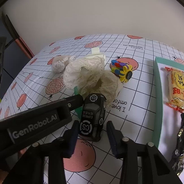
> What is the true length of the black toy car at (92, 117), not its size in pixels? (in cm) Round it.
~7 cm
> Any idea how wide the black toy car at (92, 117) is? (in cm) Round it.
~3 cm
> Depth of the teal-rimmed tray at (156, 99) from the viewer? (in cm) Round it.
~12 cm
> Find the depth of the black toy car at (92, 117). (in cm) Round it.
~11 cm
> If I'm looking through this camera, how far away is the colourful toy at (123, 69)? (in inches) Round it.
~5 in
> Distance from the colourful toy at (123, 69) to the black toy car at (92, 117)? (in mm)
~96 mm
